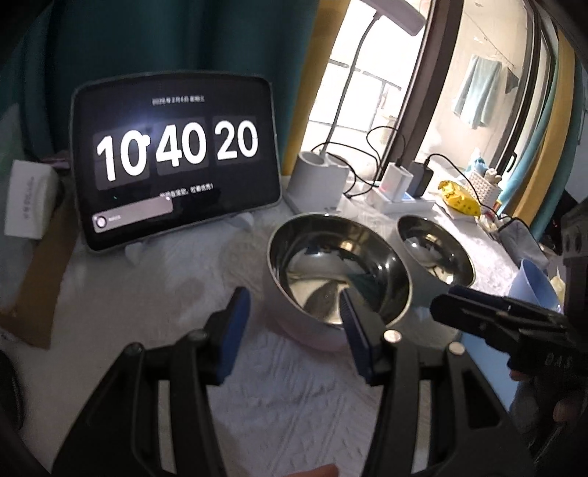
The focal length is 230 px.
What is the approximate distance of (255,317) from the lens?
0.184 meters

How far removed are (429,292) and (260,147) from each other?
0.253 meters

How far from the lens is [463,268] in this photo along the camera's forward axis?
0.218 m

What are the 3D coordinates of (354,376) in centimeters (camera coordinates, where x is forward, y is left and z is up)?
(15.9, -5.2, -11.8)

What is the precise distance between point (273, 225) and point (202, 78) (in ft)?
0.665

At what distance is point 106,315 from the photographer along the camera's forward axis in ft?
0.450

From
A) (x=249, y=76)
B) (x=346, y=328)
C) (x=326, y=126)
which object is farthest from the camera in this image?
(x=326, y=126)

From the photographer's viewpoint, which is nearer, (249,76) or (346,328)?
(346,328)

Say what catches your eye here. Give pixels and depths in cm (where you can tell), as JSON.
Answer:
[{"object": "tablet", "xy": [176, 161], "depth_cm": 20.4}, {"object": "blue bowl", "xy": [537, 290]}]

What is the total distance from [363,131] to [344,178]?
2137mm

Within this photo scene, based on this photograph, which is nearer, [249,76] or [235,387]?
[235,387]

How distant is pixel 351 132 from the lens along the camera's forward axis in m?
2.026

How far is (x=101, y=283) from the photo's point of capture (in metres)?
0.155

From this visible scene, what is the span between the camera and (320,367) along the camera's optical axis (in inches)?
6.32

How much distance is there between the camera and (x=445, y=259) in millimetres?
243

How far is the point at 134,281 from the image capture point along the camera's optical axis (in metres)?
0.171

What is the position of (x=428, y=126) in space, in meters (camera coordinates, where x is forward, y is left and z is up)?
(0.478, -0.369, 0.302)
